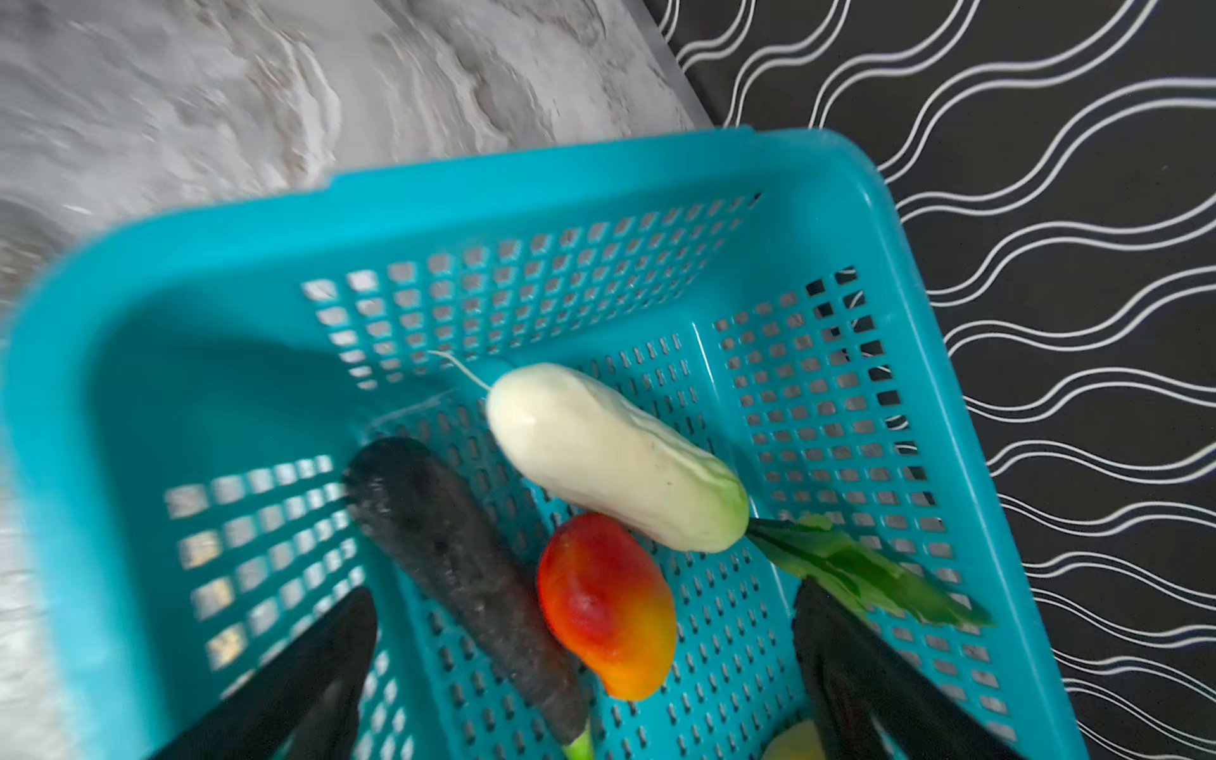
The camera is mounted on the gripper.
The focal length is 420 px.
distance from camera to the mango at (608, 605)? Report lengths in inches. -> Close to 6.4 in.
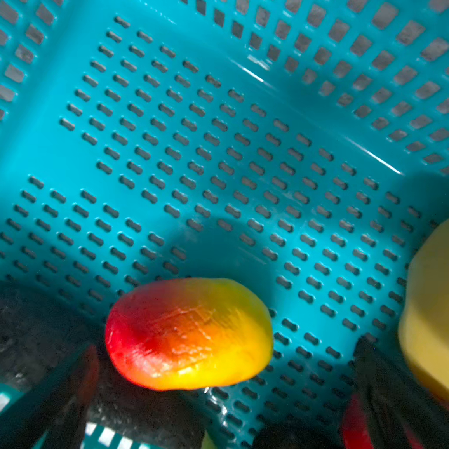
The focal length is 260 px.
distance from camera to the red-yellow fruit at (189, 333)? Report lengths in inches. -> Close to 4.3 in.
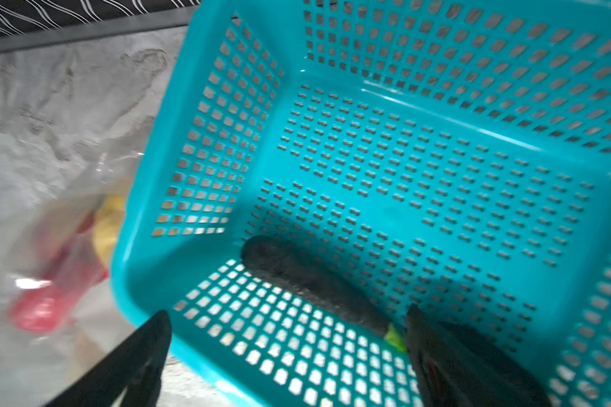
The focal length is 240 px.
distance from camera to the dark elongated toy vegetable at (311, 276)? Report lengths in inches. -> Close to 8.0 in.
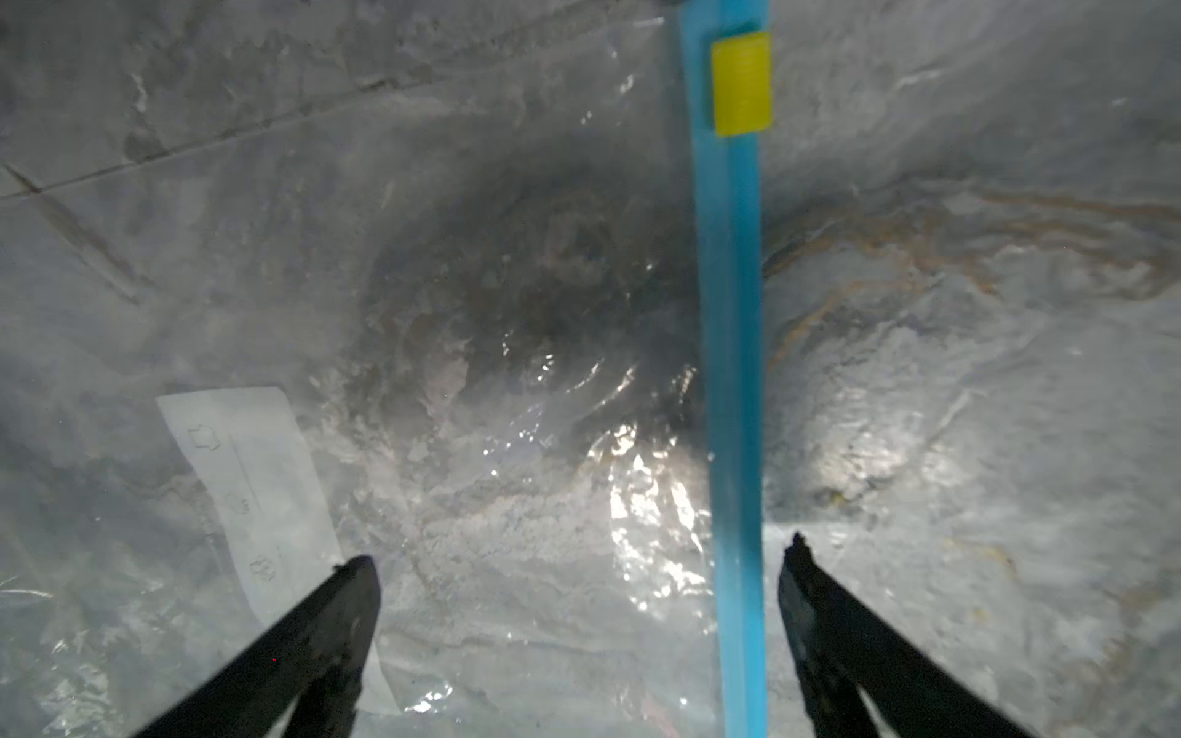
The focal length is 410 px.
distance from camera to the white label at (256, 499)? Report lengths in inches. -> Close to 5.8 in.
